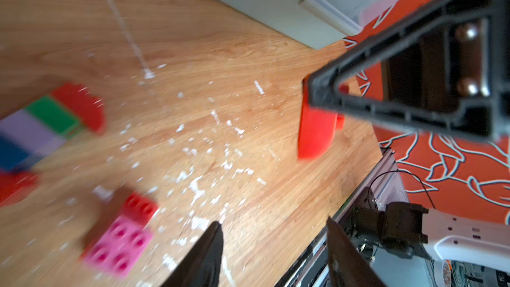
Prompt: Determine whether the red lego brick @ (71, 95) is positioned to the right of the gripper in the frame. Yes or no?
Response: No.

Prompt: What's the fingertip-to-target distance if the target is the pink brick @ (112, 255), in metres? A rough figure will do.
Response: 0.19 metres.

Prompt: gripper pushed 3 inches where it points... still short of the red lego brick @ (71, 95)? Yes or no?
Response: Yes.

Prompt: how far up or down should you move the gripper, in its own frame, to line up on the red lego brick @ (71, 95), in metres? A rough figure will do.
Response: 0.03 metres up.

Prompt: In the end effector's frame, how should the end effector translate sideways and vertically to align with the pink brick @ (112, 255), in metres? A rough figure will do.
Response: 0.15 metres left and 0.10 metres down.

